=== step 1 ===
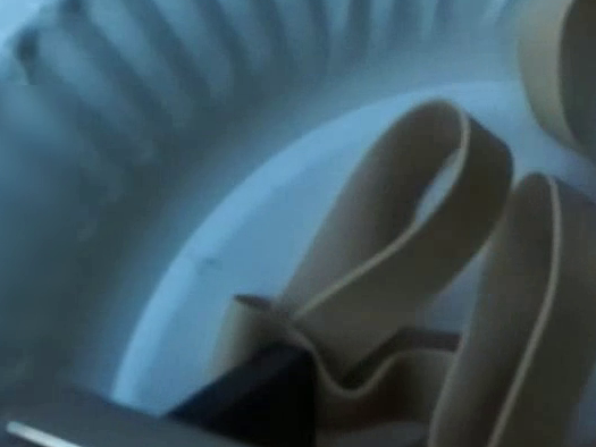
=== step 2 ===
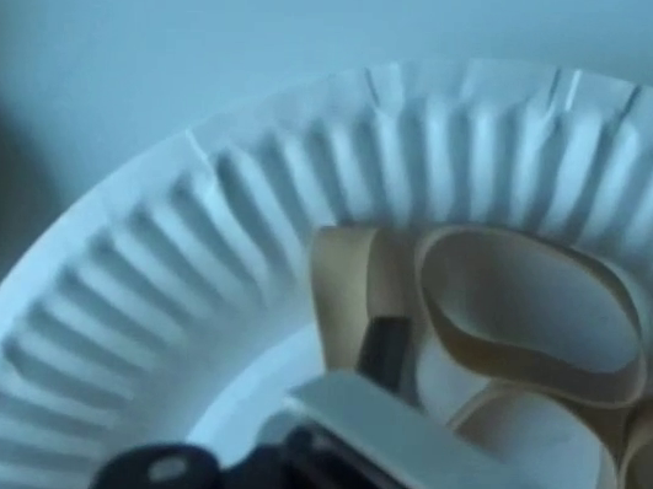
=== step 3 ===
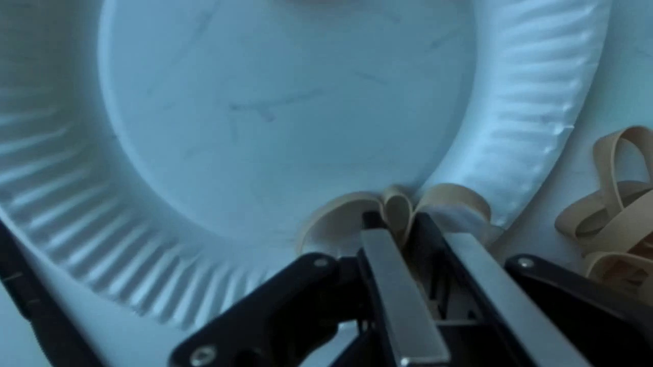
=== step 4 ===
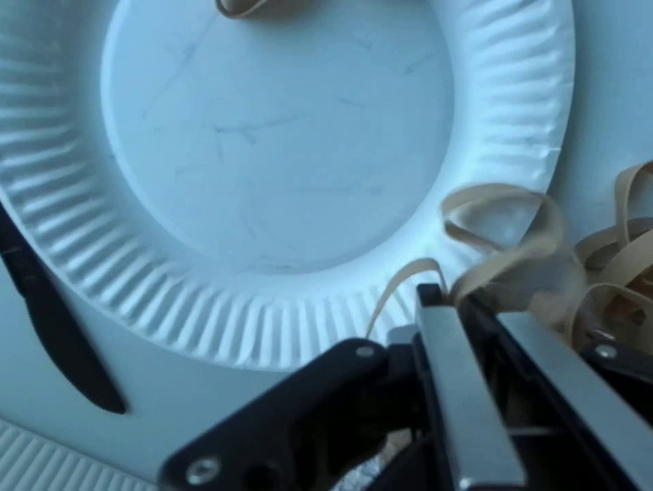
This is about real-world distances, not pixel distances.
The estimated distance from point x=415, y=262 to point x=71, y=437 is 20.8 centimeters.
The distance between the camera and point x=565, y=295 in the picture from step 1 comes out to 12.3 centimeters.
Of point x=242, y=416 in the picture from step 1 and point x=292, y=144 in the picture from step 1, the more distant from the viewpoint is point x=292, y=144 in the picture from step 1.
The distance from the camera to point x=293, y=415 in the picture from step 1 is 10.8 centimeters.
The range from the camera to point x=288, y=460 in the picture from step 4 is 8.4 centimeters.
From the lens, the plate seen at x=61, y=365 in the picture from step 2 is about 18.9 centimeters away.
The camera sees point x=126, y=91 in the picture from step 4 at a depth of 20.3 centimeters.
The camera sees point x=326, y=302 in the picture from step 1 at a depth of 12.6 centimeters.
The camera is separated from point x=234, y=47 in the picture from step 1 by 12.6 centimeters.
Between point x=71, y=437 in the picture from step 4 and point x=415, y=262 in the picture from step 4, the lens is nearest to point x=415, y=262 in the picture from step 4.
